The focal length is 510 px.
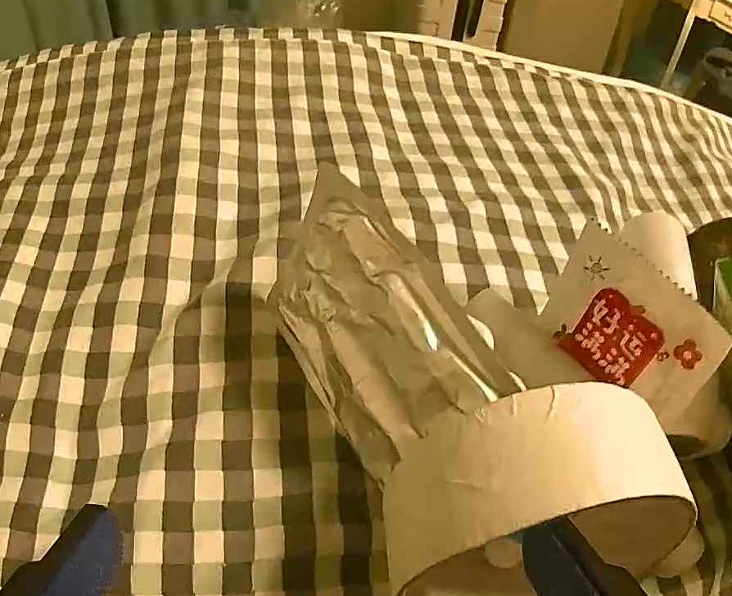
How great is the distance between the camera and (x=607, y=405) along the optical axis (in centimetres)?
10.0

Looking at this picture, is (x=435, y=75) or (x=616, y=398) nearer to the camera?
(x=616, y=398)

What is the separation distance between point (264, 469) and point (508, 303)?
0.104 m

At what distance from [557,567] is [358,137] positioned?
211 mm

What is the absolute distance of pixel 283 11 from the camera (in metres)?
1.183

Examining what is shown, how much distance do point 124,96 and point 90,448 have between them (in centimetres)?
19.5

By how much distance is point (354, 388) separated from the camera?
0.431ft

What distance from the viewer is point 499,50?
4.777ft

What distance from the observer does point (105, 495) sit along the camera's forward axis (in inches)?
5.22

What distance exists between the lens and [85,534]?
79 mm

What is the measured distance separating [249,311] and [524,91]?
230 mm

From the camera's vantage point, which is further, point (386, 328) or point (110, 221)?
point (110, 221)

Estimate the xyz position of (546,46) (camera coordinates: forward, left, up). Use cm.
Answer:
(141.8, -59.1, 82.7)

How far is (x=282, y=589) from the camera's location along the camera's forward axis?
12.4 cm

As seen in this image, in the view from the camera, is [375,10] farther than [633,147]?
Yes

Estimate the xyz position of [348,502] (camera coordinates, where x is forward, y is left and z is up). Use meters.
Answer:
(0.143, 0.005, -0.061)

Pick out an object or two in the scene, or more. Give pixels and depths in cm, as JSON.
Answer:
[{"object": "tape roll", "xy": [536, 495], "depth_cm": 8.8}]

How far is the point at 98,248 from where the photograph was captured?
0.613 ft
